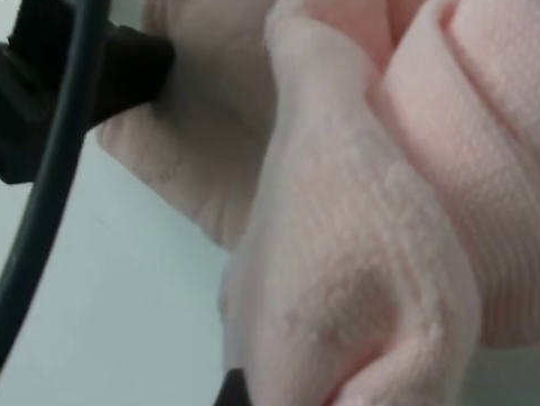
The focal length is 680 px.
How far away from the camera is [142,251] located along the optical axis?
27.8 cm

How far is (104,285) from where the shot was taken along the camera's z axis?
0.300 meters

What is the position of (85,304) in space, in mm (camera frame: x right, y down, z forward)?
(-84, 46, 312)

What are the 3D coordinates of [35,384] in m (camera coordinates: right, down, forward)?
(-0.122, 0.094, 0.354)

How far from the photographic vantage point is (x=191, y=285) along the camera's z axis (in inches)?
10.33

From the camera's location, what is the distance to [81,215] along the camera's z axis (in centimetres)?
30.1

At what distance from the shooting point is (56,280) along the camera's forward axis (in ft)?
1.065

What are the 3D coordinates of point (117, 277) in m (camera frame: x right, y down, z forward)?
(-0.066, 0.032, 0.293)

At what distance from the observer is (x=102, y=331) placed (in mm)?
307

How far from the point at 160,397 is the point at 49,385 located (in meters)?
0.087

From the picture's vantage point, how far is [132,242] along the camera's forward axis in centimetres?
28.1

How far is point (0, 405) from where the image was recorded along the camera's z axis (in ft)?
1.251

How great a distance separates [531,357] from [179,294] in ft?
0.448

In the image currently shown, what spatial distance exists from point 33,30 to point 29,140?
4.0cm

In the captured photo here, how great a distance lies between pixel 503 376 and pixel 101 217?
0.580 ft

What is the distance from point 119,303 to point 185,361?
0.044 meters

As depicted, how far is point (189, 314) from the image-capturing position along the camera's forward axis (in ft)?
0.873

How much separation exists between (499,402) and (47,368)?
23.5 cm
